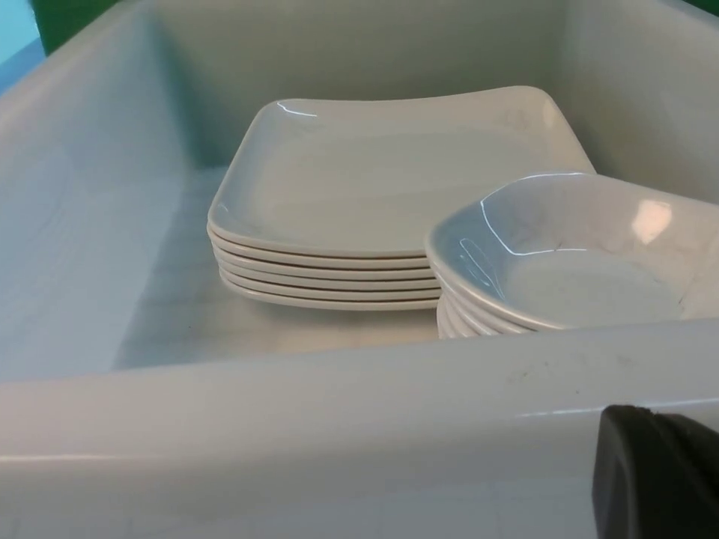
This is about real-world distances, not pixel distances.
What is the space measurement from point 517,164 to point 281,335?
7.87 inches

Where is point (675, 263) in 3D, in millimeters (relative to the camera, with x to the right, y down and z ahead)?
(134, -2, 281)

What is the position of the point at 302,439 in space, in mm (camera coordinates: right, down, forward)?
(-11, 33, 129)

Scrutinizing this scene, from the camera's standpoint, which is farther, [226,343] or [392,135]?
[392,135]

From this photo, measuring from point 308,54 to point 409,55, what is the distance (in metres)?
0.083

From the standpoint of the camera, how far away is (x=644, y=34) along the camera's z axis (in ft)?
1.442

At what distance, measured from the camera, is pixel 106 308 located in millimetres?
392

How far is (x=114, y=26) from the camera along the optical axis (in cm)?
47.9

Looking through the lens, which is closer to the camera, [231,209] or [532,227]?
[532,227]

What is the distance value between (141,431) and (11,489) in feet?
0.085

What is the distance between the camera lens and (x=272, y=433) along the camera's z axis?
0.130 metres

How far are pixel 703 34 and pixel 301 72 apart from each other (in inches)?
12.45

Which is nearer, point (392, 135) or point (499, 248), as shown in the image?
point (499, 248)

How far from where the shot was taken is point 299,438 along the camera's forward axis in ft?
0.425

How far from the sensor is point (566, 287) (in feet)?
0.909

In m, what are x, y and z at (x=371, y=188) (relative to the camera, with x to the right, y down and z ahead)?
(0.008, -0.053, 0.443)

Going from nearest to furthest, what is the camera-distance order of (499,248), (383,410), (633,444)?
(633,444), (383,410), (499,248)

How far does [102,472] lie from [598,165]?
462 mm

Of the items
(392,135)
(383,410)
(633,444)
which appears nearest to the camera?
(633,444)

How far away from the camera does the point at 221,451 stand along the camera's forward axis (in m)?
0.129

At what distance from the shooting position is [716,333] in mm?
148

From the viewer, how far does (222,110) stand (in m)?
0.591

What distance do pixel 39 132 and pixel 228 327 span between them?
0.140 metres
